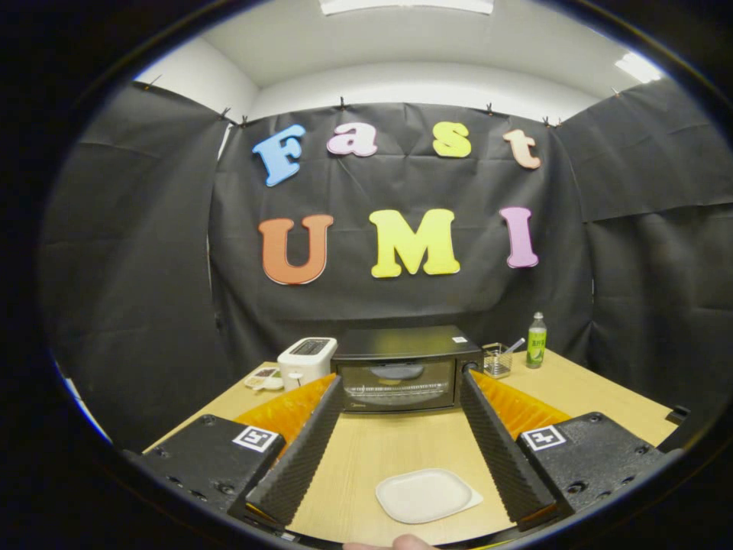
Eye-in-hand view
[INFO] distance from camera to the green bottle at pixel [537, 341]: 60.6 centimetres
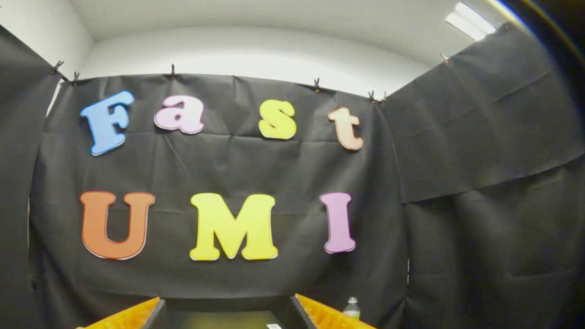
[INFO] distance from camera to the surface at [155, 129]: 100.7 centimetres
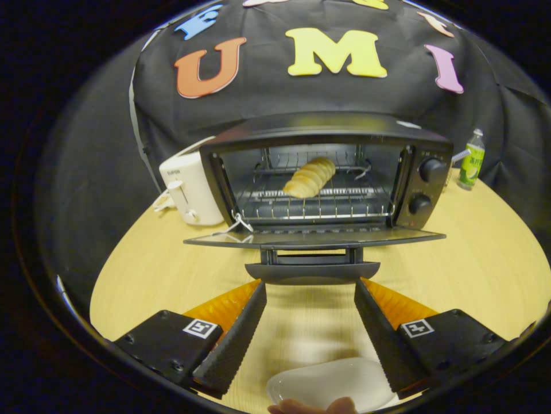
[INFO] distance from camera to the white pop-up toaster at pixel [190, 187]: 30.9 centimetres
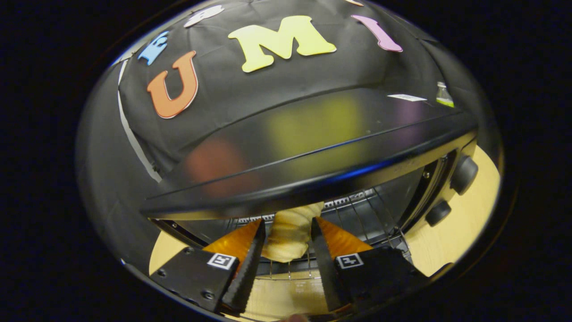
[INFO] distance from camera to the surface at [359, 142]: 6.3 centimetres
